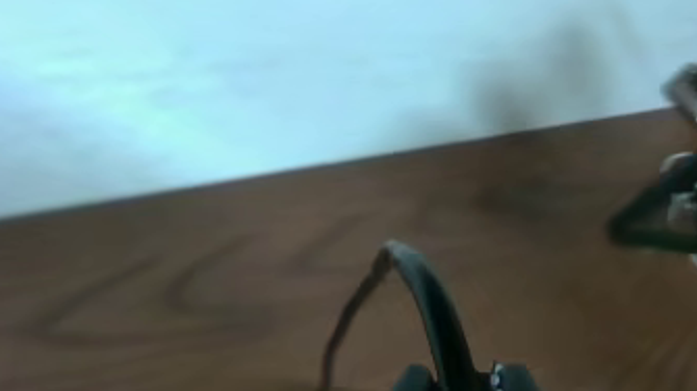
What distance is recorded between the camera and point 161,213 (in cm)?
61.9

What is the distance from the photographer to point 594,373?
0.611 meters

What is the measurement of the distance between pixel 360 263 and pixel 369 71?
17.5 cm

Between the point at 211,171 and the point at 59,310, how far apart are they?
0.166 meters

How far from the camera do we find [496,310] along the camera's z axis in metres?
0.631

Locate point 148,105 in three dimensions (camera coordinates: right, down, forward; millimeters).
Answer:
(-148, -70, 544)

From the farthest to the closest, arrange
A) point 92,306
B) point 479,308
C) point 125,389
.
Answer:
point 479,308
point 92,306
point 125,389

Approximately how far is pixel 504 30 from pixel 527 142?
200 millimetres

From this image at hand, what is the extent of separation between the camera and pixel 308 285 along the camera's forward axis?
606mm

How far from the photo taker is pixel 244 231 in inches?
24.62

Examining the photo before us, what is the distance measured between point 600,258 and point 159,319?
441 millimetres

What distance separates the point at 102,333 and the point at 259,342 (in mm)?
113

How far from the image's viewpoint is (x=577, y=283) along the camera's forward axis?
0.676 meters

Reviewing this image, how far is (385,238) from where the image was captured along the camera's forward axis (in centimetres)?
65.8

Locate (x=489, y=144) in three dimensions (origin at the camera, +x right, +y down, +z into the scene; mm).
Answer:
(166, -60, 776)

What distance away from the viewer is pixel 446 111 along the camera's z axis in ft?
2.312

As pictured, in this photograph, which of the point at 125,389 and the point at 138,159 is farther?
the point at 138,159

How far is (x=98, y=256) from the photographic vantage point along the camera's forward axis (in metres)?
0.580

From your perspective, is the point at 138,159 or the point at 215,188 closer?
the point at 138,159

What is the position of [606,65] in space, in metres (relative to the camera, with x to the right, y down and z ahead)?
(0.304, -0.154, 0.757)

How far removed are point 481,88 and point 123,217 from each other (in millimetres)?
361

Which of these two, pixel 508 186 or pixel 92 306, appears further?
pixel 508 186

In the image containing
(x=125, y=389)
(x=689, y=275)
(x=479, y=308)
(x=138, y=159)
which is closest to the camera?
(x=125, y=389)
